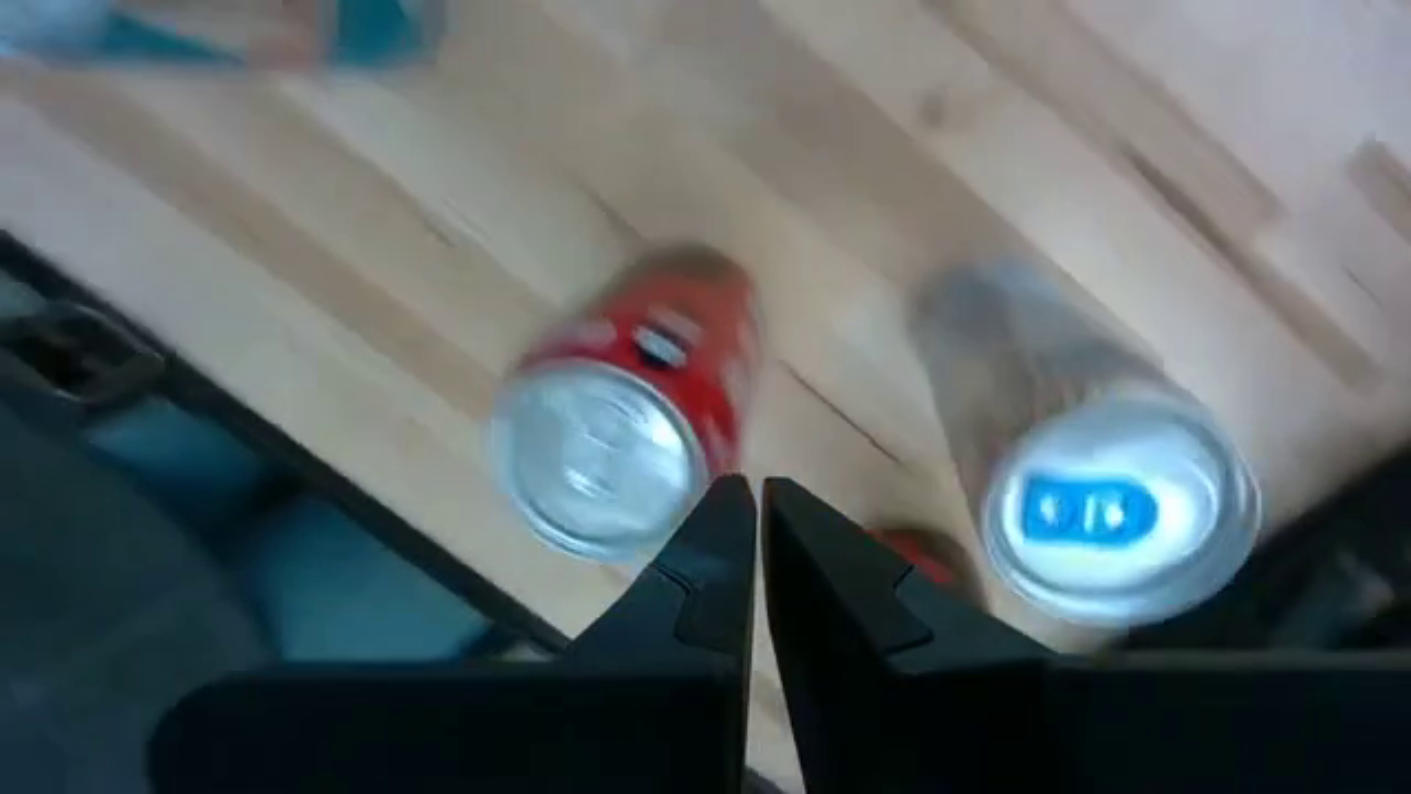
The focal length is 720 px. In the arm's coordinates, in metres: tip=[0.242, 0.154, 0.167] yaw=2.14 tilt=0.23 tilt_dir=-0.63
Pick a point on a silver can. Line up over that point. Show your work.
Silver can: at (1110, 486)
Where the gripper would land: (832, 239)
Gap right in the image ~ 0.063 m
Gap up in the image ~ -0.017 m
Image right, in the arm's axes = (cos(yaw), sin(yaw)) = (cos(2.14), sin(2.14)) = (-0.539, 0.842)
Image up, in the arm's axes = (-sin(yaw), cos(yaw)) = (-0.842, -0.539)
Move = gap right * image right + gap up * image up = 0.063 * (-0.539, 0.842) + (-0.017) * (-0.842, -0.539) = (-0.020, 0.062) m
Target = tip + move = (0.242, 0.154) + (-0.020, 0.062) = (0.222, 0.216) m
Distance to move = sqrt((-0.020)**2 + 0.062**2) = 0.065 m
Lined up already (within 0.02 m)? 0.065 >= 0.02, so no
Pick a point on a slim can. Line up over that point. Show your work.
Slim can: at (625, 398)
Where the gripper would land: (832, 239)
Gap right in the image ~ -0.042 m
Gap up in the image ~ -0.012 m
Image right, in the arm's axes = (cos(yaw), sin(yaw)) = (cos(2.14), sin(2.14)) = (-0.539, 0.842)
Image up, in the arm's axes = (-sin(yaw), cos(yaw)) = (-0.842, -0.539)
Move = gap right * image right + gap up * image up = -0.042 * (-0.539, 0.842) + (-0.012) * (-0.842, -0.539) = (0.033, -0.029) m
Target = tip + move = (0.242, 0.154) + (0.033, -0.029) = (0.275, 0.125) m
Distance to move = sqrt(0.033**2 + (-0.029)**2) = 0.044 m
Lined up already (within 0.02 m)? 0.044 >= 0.02, so no
